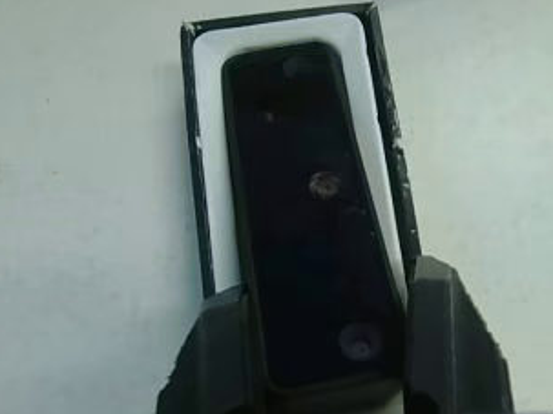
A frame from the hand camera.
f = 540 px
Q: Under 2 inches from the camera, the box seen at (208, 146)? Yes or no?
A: No
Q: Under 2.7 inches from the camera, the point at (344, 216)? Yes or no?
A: No
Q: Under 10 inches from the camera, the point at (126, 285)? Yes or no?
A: Yes
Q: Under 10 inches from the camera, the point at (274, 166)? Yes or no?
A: Yes
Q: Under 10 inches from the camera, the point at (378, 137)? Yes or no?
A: Yes
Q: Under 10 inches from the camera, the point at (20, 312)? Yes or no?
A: Yes
